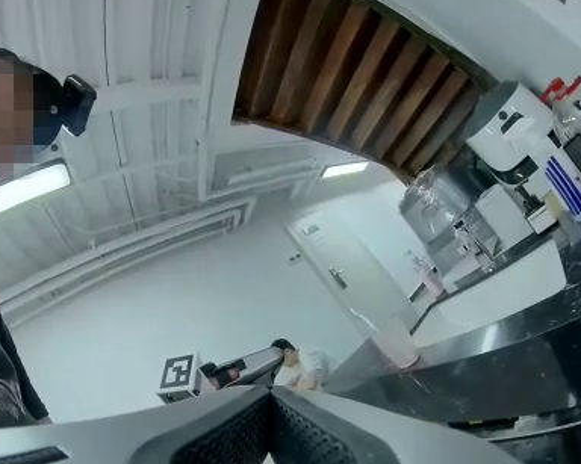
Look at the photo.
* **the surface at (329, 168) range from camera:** 3.316 meters
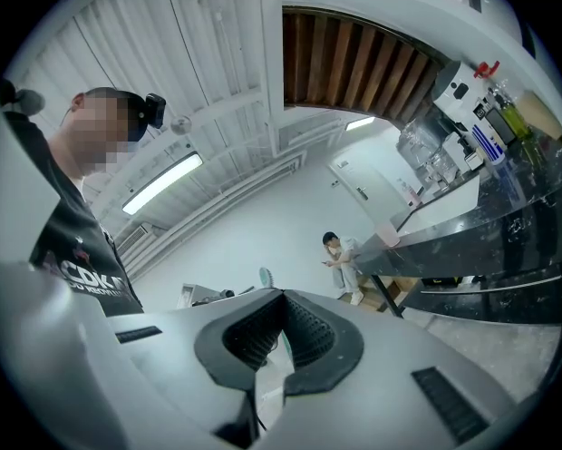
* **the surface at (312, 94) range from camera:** 1.382 meters
